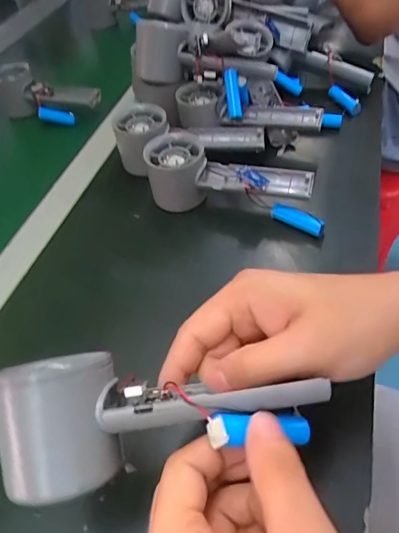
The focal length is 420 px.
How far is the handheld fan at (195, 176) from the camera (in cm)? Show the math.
Endpoints: (145, 163), (312, 192)
Actual size ≈ 16.2 cm
Size in the image = sqrt((312 - 145)^2 + (192 - 163)^2) = 169 px
Distance = focal length * actual size / size in the image = 420 * 16.2 / 169 = 40.3 cm
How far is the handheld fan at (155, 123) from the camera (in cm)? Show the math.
Endpoints: (120, 157), (260, 127)
Actual size ≈ 15.1 cm
Size in the image = sqrt((260 - 120)^2 + (157 - 127)^2) = 143 px
Distance = focal length * actual size / size in the image = 420 * 15.1 / 143 = 44.3 cm
